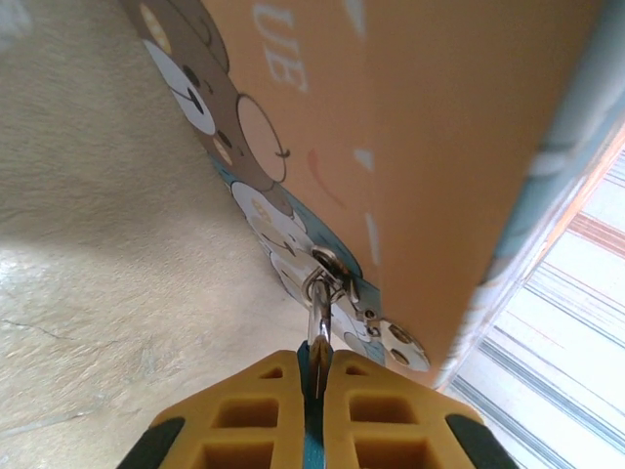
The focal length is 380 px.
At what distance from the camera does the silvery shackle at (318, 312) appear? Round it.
around 9 centimetres
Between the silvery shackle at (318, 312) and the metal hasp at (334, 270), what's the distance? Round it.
around 1 centimetre
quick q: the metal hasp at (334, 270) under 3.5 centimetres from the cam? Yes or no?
no
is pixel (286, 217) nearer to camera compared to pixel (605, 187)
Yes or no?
yes
